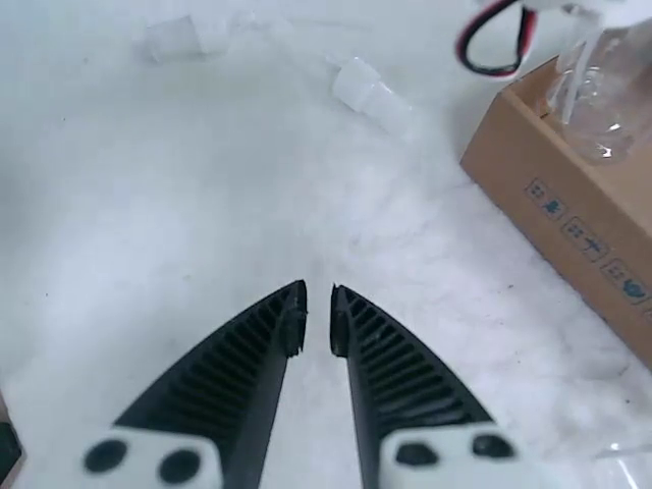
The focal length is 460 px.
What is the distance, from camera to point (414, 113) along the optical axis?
265 mm

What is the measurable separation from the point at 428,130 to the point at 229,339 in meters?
0.188

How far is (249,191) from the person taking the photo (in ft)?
0.757

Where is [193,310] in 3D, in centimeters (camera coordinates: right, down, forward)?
(-6.1, 2.8, 20.0)

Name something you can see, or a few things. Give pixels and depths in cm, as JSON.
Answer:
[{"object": "box", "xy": [571, 225], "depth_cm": 19.9}]

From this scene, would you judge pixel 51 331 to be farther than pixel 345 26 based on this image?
No

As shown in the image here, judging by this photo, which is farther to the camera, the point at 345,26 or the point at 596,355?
the point at 345,26

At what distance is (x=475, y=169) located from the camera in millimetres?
236

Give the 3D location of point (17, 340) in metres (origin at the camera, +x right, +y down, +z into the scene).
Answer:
(-0.129, 0.039, 0.188)

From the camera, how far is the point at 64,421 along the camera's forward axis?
17.5 cm

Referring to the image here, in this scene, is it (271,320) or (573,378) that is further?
(573,378)

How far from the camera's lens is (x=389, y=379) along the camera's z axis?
0.099 m

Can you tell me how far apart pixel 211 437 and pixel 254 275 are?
13.1cm

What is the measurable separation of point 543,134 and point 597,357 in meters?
0.102

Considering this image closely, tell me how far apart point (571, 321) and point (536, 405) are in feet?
0.146

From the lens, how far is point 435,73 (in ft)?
0.923

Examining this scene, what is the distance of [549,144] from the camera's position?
18.7 cm

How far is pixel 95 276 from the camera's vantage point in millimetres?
203
